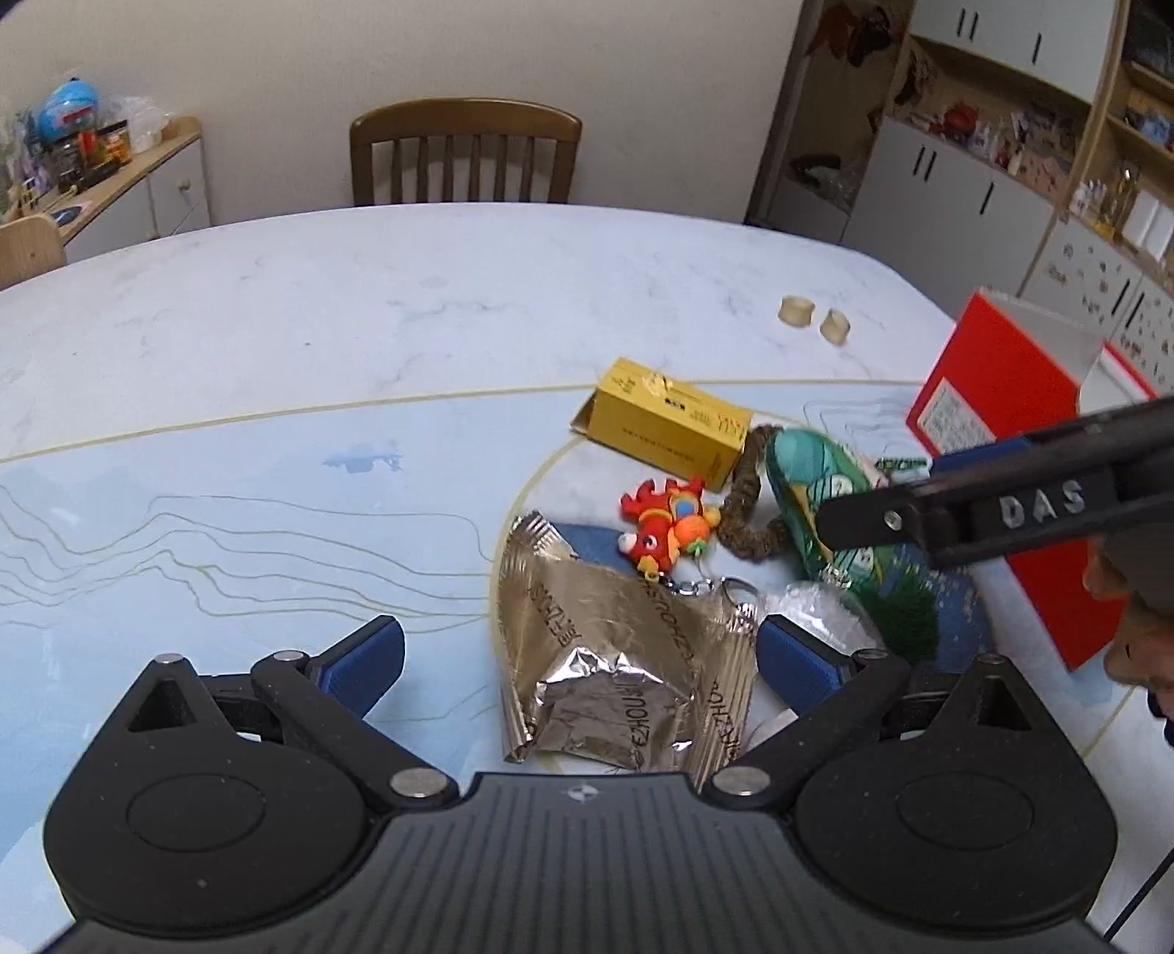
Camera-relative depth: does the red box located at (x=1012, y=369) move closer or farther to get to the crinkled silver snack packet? closer
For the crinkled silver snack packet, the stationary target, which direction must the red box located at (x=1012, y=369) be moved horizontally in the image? left
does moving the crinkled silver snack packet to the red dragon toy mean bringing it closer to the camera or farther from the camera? farther
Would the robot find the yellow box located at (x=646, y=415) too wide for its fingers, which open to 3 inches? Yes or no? no
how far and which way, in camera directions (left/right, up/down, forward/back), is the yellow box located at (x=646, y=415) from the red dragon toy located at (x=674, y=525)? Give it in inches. left: 0.4, up: 1.9, forward: 0.8
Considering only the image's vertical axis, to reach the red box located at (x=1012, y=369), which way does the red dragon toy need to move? up
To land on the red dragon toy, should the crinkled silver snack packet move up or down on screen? up
